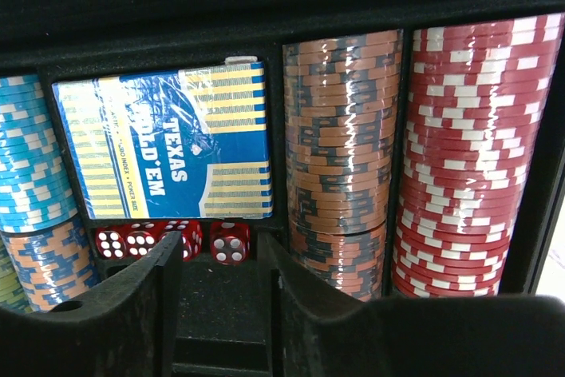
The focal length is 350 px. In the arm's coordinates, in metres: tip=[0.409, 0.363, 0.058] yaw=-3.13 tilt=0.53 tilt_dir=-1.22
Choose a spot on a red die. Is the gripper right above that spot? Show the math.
Red die: pixel (231, 235)
Where the gripper would land: (227, 224)
Error right in the image ≈ 0.002 m
Error up in the image ≈ -0.004 m
Image right, in the arm's axes = (cos(yaw), sin(yaw)) = (cos(-3.13), sin(-3.13)) = (-1.000, -0.012)
Image up, in the arm's axes = (-sin(yaw), cos(yaw)) = (0.012, -1.000)
Move = error right × image right + error up × image up = 0.002 × (-1.000, -0.012) + (-0.004) × (0.012, -1.000) = (-0.002, 0.004) m
New position = tip + move = (0.409, 0.363) + (-0.002, 0.004) = (0.407, 0.367) m
Length of the move = √((-0.002)² + 0.004²) = 0.004 m
Lined up (within 0.02 m)? 0.004 < 0.02, so yes
